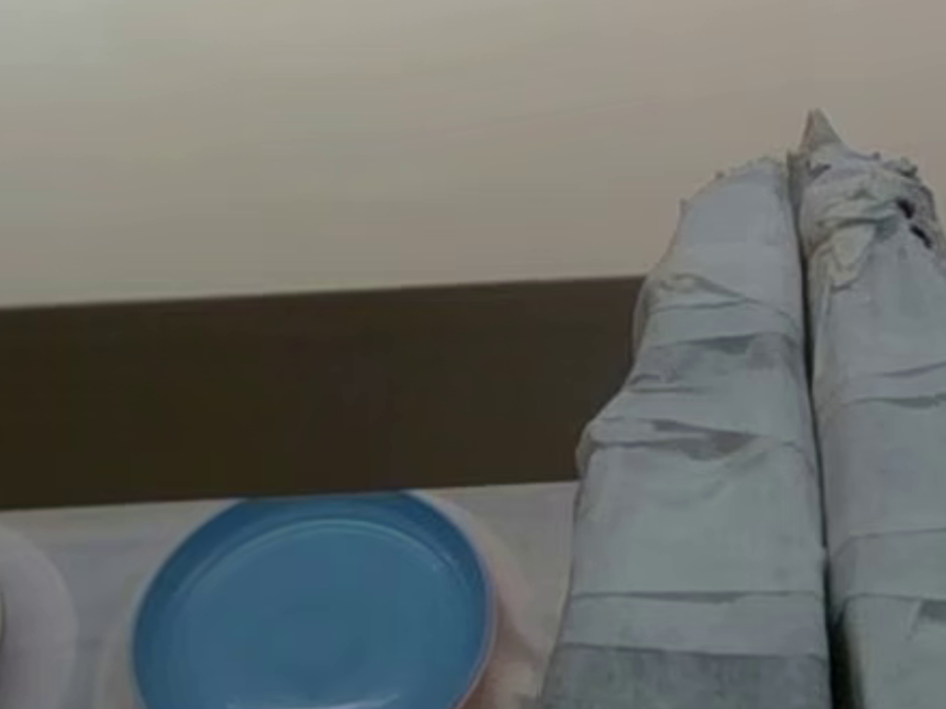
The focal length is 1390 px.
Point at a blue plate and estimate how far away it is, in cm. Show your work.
Pixel: (317, 604)
Edge pixels: (133, 649), (491, 634)
Span in the image = √((491 - 133)² + (649 - 634)²) = 358 px
True span ≈ 19.3 cm
Distance from the camera = focal length · true span / span in the image = 1390 · 19.3 / 358 = 74.9 cm
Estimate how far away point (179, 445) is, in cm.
42.5
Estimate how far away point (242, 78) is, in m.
0.466
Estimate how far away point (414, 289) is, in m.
0.390
